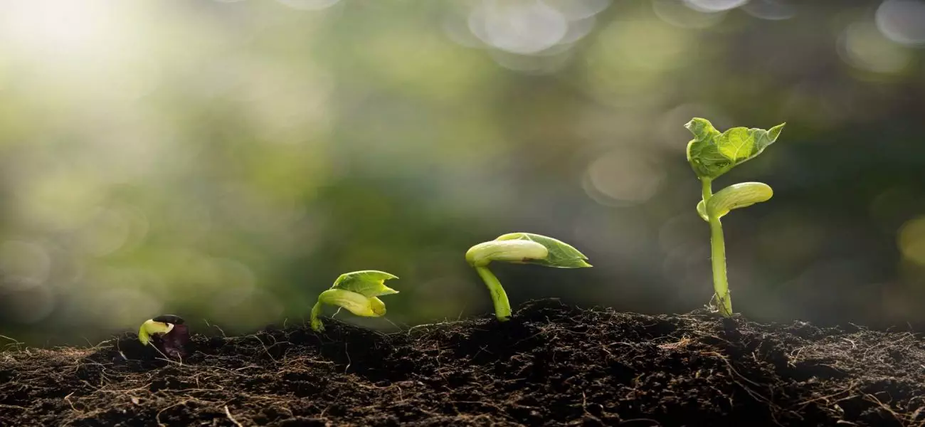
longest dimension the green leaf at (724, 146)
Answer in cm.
2.9
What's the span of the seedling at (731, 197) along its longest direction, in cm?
5.6
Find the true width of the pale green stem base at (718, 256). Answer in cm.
0.5
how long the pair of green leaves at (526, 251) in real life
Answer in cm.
3.7
